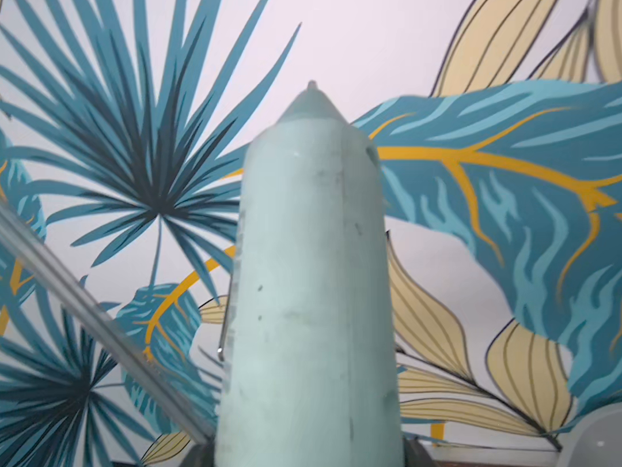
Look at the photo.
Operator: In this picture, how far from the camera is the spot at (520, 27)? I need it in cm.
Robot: 29.4 cm
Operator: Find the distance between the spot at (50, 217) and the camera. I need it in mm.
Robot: 614 mm
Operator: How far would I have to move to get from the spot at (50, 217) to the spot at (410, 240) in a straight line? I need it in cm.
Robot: 56.1 cm
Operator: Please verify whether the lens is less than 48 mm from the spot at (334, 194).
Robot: no
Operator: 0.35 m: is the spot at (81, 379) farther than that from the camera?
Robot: yes
